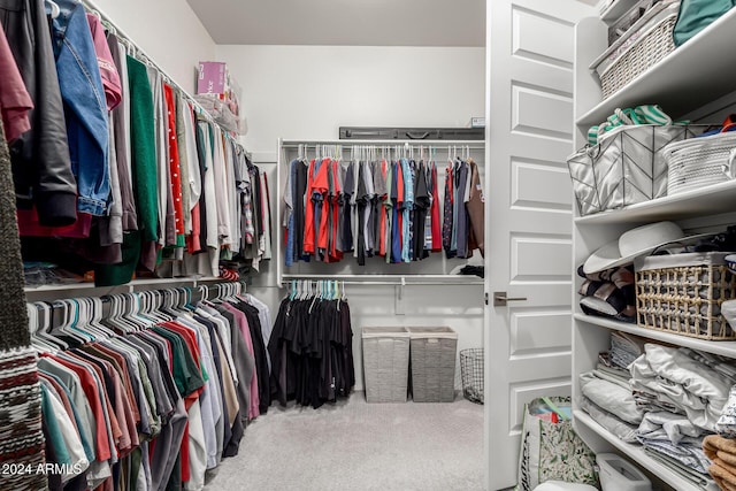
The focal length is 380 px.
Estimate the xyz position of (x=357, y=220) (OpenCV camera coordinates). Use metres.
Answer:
(-0.08, -0.19, 2.86)

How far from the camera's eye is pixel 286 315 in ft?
9.00

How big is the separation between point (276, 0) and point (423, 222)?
74.9 inches

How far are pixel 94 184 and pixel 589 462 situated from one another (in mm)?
1932

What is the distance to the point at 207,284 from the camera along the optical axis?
270cm

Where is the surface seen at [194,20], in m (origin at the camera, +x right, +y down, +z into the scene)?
(-1.30, -1.69, 2.83)

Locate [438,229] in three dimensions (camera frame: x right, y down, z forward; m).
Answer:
(0.54, -0.12, 2.87)

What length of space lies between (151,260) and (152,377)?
43 cm

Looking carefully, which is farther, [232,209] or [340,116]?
[340,116]

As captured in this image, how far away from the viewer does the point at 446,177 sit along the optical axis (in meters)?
2.97

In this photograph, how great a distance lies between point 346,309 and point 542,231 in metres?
1.53

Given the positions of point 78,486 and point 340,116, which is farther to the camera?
point 340,116

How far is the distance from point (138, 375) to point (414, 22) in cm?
293

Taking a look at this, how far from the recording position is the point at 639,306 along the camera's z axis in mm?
1140

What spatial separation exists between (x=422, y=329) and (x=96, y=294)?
2.22 meters

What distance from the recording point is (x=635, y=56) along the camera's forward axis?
1181 mm

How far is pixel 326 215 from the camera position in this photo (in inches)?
111

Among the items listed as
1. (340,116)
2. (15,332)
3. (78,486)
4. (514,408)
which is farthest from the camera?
(340,116)

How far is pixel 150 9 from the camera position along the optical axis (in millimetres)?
2242

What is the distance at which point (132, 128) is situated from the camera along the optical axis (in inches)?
52.1

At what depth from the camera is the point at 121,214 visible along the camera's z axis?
113 cm

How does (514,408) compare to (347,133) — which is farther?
(347,133)

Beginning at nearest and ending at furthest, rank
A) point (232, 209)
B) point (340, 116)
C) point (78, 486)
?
point (78, 486) → point (232, 209) → point (340, 116)
